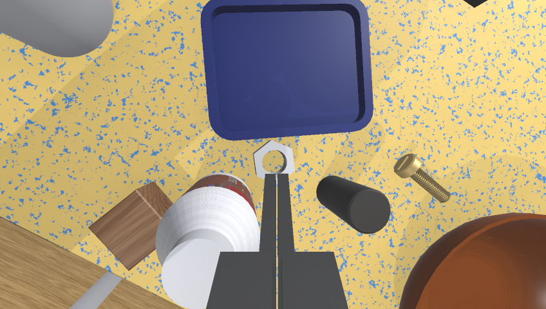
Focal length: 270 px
1. From this vantage point, how far off is the bottle at [207, 235]?
118 mm.
2. From this vantage point, how far off is the bolt at [413, 170]?
235 mm.
3. From this vantage point, how far off is the tray at [286, 67]?
238 mm.
